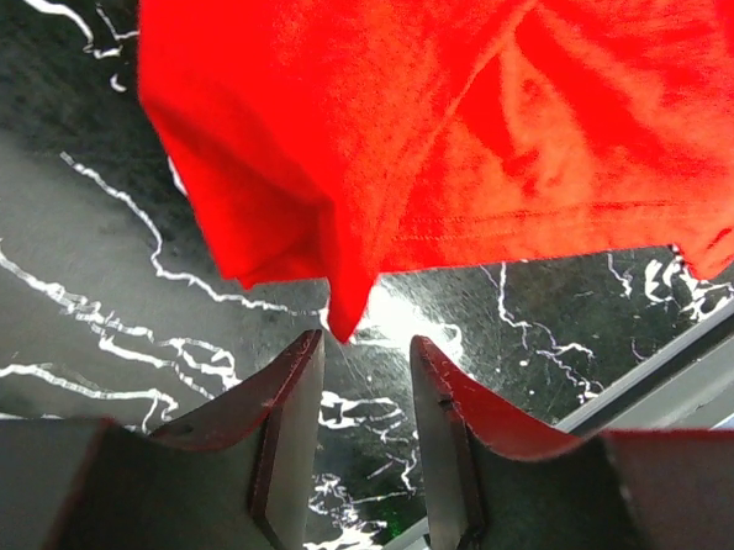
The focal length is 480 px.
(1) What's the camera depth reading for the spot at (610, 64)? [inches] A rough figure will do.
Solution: 6
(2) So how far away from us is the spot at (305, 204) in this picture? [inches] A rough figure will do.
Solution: 5
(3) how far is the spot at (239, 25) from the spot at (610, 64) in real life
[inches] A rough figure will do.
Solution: 4
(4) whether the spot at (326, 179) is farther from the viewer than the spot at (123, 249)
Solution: no
